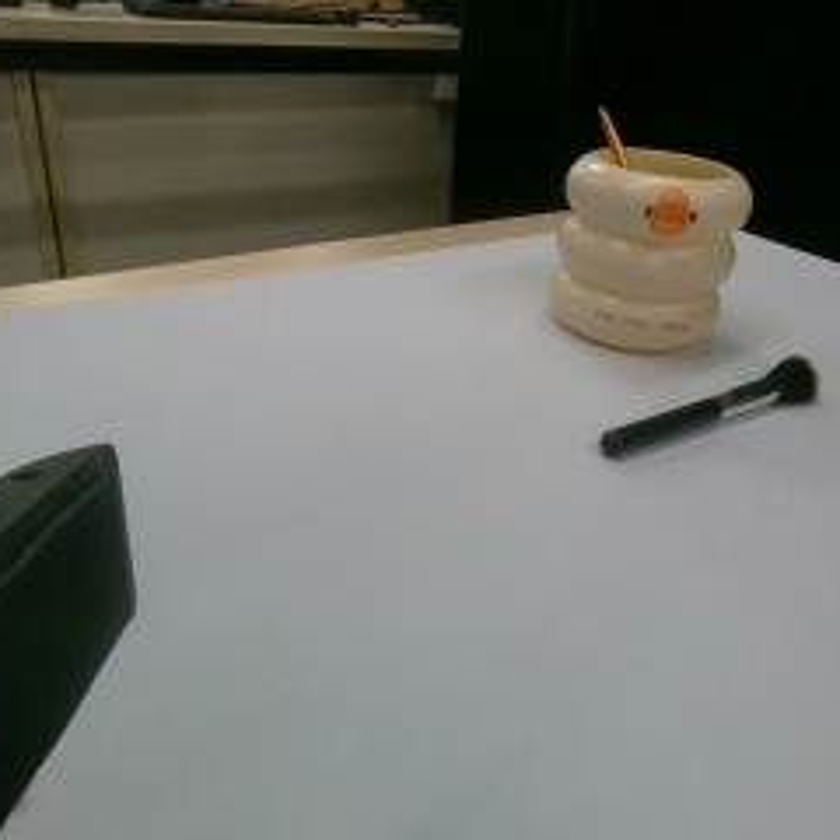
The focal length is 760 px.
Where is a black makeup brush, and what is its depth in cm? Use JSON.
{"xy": [708, 407], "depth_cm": 36.5}
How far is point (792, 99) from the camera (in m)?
1.06
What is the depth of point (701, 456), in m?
0.34
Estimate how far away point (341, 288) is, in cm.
48.8
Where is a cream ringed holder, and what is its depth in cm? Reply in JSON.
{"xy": [649, 250], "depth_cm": 40.7}
